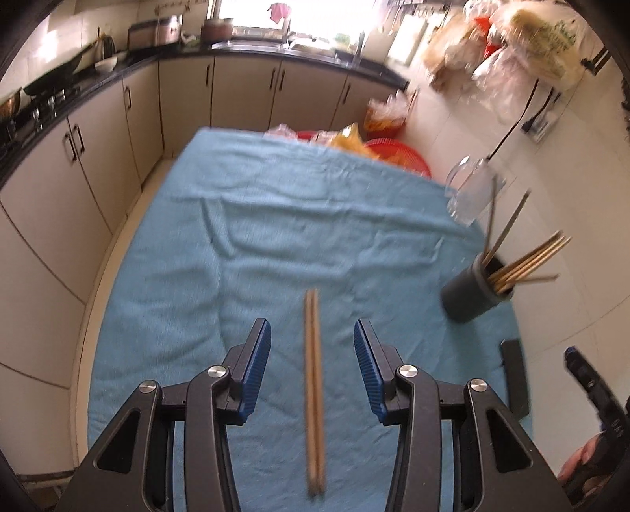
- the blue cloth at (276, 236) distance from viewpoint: 0.327 m
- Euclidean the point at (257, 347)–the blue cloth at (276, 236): 0.242 m
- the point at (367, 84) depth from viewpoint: 1.060 m
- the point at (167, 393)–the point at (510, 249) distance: 0.755 m
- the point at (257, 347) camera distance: 0.096 m
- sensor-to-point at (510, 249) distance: 0.510 m
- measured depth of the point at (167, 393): 0.067 m
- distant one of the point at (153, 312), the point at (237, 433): the point at (153, 312)
